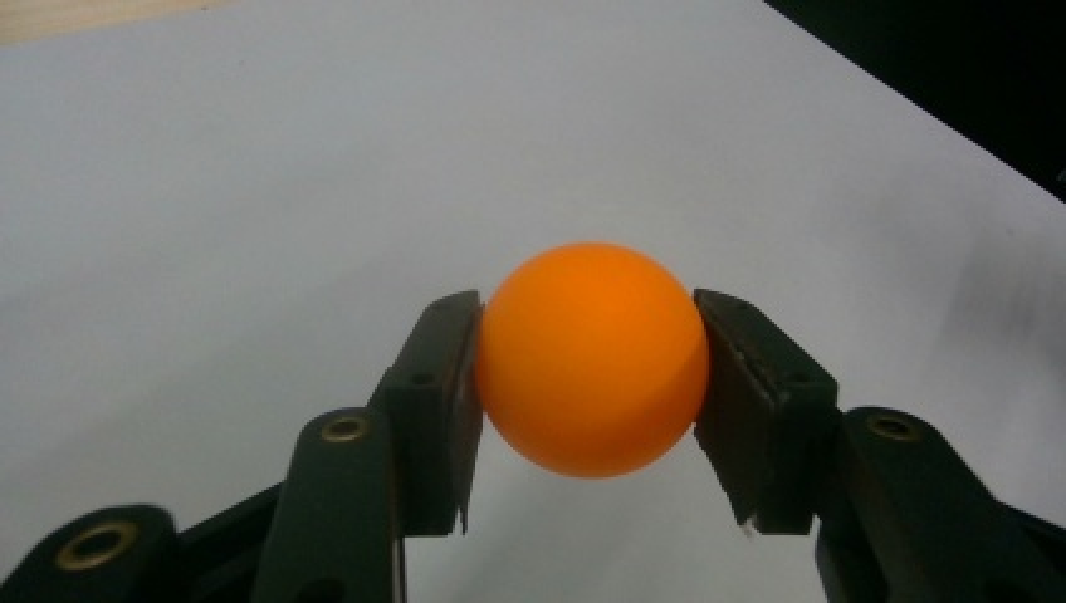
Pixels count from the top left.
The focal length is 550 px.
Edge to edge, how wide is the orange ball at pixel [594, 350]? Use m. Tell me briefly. The estimated width of the orange ball at pixel [594, 350] is 0.034 m.
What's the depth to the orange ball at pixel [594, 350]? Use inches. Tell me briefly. From the viewpoint of this photo, the orange ball at pixel [594, 350] is 2.7 in away.
